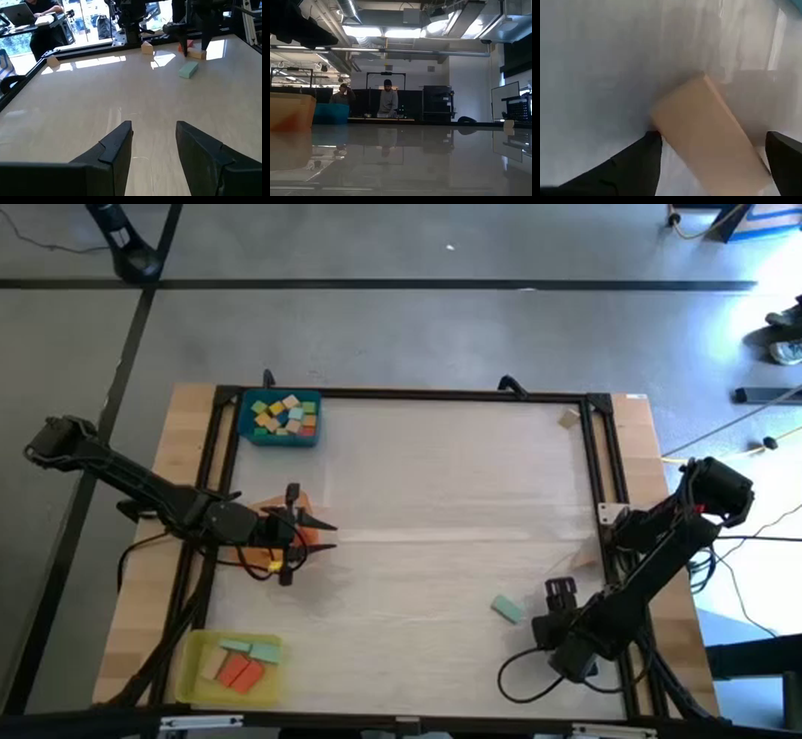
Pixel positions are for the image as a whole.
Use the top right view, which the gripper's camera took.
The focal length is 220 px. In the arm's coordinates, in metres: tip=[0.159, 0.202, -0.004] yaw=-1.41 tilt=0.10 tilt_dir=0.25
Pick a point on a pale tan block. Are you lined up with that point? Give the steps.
Pale tan block: at (709, 146)
Spot straight below the gripper: (714, 143)
Offset right in the picture ≈ -0.004 m
Offset up in the picture ≈ 0.002 m
Picture right, in the arm's axes = (cos(yaw), sin(yaw)) = (cos(-1.41), sin(-1.41)) = (0.160, -0.987)
Picture up, in the arm's axes = (-sin(yaw), cos(yaw)) = (0.987, 0.160)
Move = offset right × picture right + offset up × picture up = -0.004 × (0.160, -0.987) + 0.002 × (0.987, 0.160) = (0.001, 0.004) m
New position = tip + move = (0.159, 0.202) + (0.001, 0.004) = (0.160, 0.206) m
Distance to move = √(0.001² + 0.004²) = 0.004 m
Lined up (within 0.02 m)? 0.004 < 0.02, so yes
